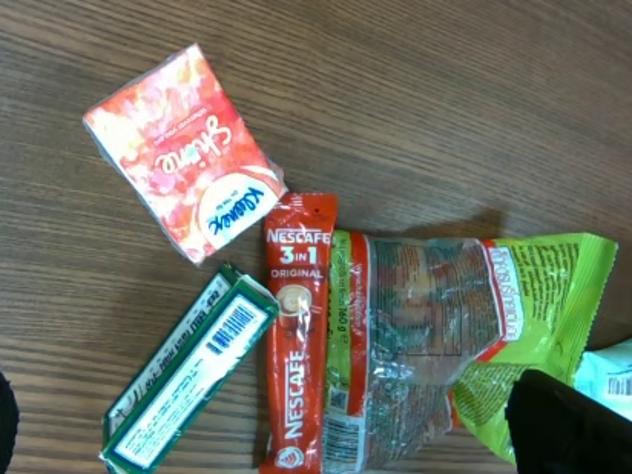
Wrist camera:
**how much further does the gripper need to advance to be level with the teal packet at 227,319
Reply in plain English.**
The forward offset of the teal packet at 227,319 from the gripper's fingertips along the approach axis is 10.0 centimetres.

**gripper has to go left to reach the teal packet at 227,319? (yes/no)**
yes

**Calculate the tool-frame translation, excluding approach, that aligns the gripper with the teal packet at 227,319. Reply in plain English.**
The alignment correction needed for the teal packet at 227,319 in the end effector's frame is 1.6 centimetres left and 5.7 centimetres down.

